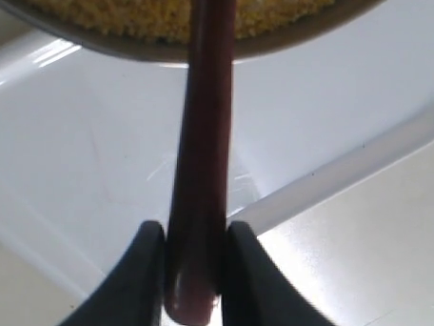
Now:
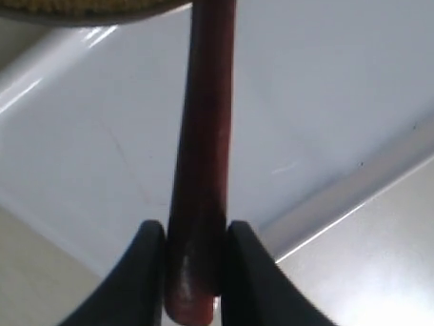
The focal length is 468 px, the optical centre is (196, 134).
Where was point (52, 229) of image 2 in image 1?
[1, 225]
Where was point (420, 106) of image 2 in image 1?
[374, 128]
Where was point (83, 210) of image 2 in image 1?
[40, 206]
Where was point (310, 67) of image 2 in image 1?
[298, 84]
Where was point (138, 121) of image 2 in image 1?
[122, 121]
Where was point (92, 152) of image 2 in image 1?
[65, 149]
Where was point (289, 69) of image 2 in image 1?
[279, 84]
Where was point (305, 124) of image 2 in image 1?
[278, 136]
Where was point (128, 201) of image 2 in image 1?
[90, 199]
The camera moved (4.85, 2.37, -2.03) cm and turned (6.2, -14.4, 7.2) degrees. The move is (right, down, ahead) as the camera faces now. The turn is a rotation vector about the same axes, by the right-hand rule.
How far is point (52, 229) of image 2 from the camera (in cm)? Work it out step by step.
Same point in image 1: (1, 225)
Lens distortion: small
Without the rotation = (1, 225) rotated by (-6.2, 14.4, -7.2) degrees = (140, 287)
Disparity in x = 140 − 52 = 88 px
Pixels from centre = 140 − 196 = -56 px
Depth = (focal length × move right − pixels from centre × move ahead) ÷ disparity = (468 × 4.85 − (-56) × (-2.03)) ÷ 88 = (2269.8 − 113.68) ÷ 88 = 2156.12 ÷ 88 = 24.5 cm
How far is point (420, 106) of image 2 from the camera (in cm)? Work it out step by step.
Same point in image 1: (374, 128)
Lens distortion: small
Without the rotation = (374, 128) rotated by (-6.2, 14.4, -7.2) degrees = (528, 148)
Disparity in x = 528 − 420 = 108 px
Pixels from centre = 528 − 196 = 332 px
Depth = (focal length × move right − pixels from centre × move ahead) ÷ disparity = (468 × 4.85 − 332 × (-2.03)) ÷ 108 = (2269.8 − (-673.96)) ÷ 108 = 2943.76 ÷ 108 = 27.3 cm
